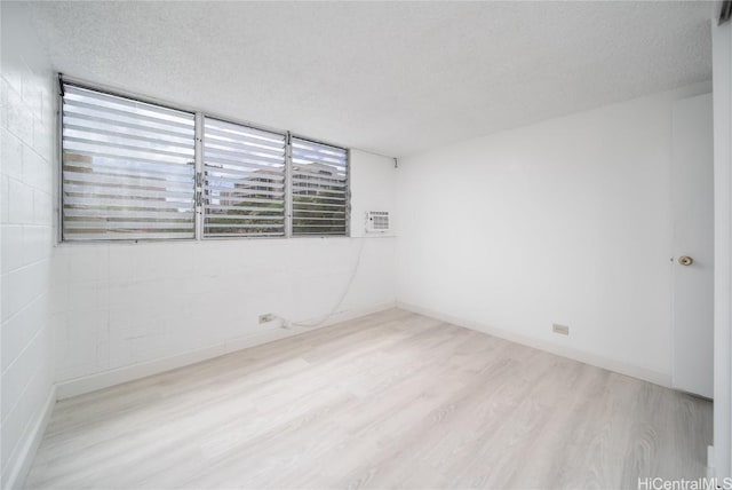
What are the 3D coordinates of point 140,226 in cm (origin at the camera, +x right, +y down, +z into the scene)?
(-192, -16, 241)

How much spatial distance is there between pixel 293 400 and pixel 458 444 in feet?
3.75

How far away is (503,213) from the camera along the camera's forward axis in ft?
10.6

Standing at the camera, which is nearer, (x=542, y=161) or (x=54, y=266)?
(x=54, y=266)

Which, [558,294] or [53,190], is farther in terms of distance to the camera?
[558,294]

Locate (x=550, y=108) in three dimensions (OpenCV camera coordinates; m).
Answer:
(1.70, -1.26, 2.61)

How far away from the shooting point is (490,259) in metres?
3.38

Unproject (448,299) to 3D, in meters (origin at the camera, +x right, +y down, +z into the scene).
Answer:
(1.11, 0.73, 3.81)

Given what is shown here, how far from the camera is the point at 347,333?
3.42m

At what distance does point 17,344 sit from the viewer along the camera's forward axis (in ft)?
4.51

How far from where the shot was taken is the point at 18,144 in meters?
1.39

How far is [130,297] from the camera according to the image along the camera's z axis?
7.61 feet

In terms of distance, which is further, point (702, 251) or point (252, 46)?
point (702, 251)

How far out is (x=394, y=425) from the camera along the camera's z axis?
1794mm

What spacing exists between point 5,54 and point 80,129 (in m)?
1.11

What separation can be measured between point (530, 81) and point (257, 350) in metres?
3.40

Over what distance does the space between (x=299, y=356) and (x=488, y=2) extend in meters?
2.97

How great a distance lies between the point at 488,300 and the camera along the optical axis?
3.40 m

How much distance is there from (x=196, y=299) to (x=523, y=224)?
340 cm

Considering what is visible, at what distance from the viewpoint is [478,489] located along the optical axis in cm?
135

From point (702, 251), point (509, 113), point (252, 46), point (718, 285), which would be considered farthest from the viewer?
point (509, 113)

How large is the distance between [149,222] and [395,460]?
8.60 feet

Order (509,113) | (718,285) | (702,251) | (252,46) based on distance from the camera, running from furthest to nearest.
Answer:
1. (509,113)
2. (702,251)
3. (252,46)
4. (718,285)
